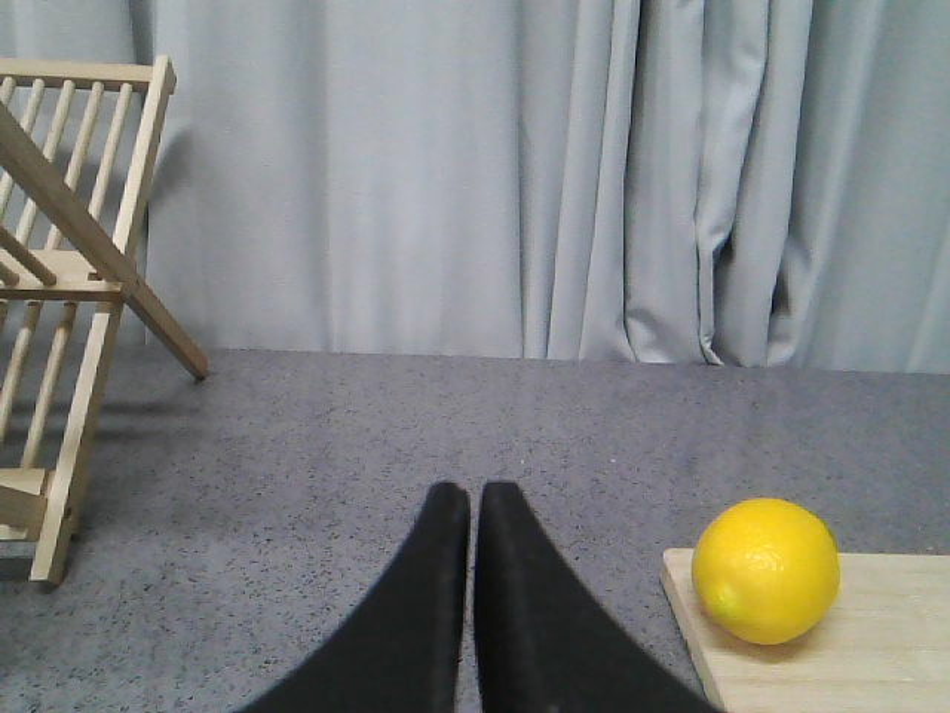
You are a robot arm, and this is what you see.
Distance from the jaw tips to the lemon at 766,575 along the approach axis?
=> 189 millimetres
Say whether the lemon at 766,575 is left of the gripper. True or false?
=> false
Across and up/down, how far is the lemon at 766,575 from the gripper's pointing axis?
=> right 142 millimetres / down 162 millimetres
